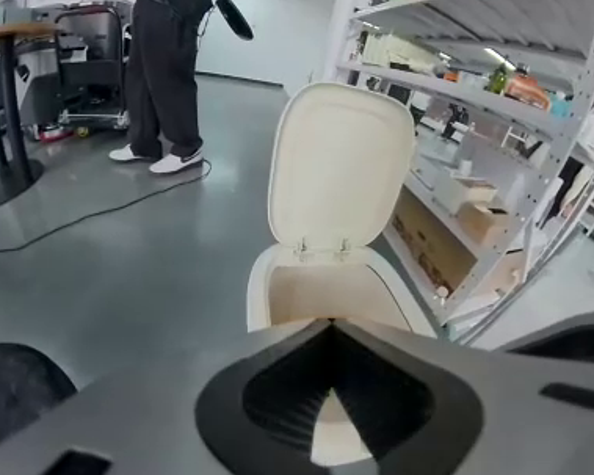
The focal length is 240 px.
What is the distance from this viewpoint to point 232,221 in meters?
0.974

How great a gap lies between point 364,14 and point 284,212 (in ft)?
5.792

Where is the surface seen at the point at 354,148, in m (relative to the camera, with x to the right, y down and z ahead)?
(0.074, -0.115, 0.285)

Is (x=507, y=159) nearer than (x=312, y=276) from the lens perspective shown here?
No

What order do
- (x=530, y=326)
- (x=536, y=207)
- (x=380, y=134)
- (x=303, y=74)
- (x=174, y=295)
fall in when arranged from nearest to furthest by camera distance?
1. (x=380, y=134)
2. (x=536, y=207)
3. (x=174, y=295)
4. (x=530, y=326)
5. (x=303, y=74)

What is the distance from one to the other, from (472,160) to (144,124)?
5.279ft

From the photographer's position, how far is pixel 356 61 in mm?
1422

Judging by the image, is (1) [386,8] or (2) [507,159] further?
(1) [386,8]

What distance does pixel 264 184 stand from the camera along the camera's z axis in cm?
124.4

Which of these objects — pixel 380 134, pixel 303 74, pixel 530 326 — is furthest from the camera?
pixel 303 74

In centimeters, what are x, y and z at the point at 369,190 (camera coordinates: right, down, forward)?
(10.3, -6.7, 32.4)

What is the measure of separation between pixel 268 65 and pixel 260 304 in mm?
5075

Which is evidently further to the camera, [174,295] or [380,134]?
[174,295]

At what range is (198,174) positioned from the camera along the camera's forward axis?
119.3 cm

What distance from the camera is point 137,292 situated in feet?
2.167

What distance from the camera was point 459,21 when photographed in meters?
0.755

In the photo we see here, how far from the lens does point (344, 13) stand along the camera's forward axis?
4.539ft

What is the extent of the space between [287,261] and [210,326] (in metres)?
0.428

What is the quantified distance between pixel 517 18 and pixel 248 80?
4688mm

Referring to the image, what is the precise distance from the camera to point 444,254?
916 mm

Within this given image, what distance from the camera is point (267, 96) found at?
126.66 inches

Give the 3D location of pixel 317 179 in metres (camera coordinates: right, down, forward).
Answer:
(0.026, -0.076, 0.304)

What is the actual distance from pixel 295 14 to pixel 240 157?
4093 millimetres
